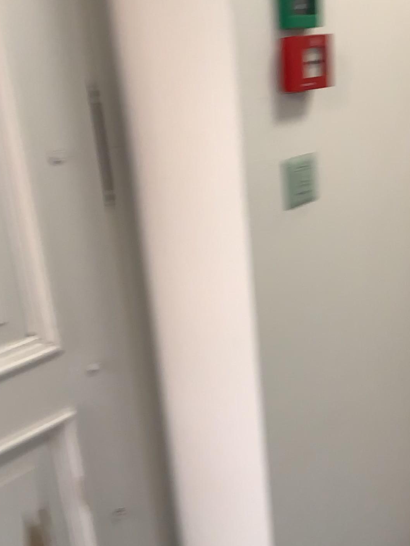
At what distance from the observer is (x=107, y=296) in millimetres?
1191

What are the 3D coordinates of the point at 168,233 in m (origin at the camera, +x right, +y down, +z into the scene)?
(-0.07, -0.08, 1.23)

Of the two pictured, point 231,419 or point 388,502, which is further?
point 388,502

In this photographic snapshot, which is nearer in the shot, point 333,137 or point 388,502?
point 333,137

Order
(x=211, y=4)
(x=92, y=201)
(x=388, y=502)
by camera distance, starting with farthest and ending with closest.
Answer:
(x=388, y=502), (x=92, y=201), (x=211, y=4)

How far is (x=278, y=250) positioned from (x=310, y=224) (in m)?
0.09

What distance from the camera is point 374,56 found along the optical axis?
3.91 feet

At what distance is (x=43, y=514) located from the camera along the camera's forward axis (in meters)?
1.18

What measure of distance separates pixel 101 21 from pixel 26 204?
0.34 metres

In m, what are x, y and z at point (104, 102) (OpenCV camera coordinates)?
(-0.18, -0.30, 1.11)

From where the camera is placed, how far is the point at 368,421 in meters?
1.41

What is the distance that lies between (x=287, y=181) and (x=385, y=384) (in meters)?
0.63

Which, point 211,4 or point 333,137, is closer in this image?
point 211,4

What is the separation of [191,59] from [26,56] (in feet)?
0.89

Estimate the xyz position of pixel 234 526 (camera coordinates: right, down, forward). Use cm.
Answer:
(7, 57, 138)

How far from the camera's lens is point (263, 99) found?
1.00 meters

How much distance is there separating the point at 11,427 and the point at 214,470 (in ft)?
1.62

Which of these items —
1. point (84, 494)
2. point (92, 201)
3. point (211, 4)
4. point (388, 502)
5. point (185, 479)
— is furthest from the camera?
point (388, 502)

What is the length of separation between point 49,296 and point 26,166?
23 centimetres

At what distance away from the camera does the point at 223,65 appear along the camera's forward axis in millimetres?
1012

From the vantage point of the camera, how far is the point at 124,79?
47.3 inches

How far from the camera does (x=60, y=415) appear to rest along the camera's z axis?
1.15m

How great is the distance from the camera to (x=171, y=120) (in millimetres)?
1125
